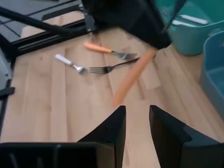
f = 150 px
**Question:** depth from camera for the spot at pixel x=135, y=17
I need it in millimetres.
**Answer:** 143 millimetres

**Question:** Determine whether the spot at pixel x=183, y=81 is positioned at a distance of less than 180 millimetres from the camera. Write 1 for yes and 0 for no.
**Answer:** 0

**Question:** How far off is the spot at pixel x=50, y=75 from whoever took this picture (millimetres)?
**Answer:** 519 millimetres

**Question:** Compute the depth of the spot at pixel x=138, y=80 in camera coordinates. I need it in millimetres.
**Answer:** 425 millimetres

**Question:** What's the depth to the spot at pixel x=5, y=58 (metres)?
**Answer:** 0.557 metres

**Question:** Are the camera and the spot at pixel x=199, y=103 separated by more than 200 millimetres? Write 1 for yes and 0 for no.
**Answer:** 1

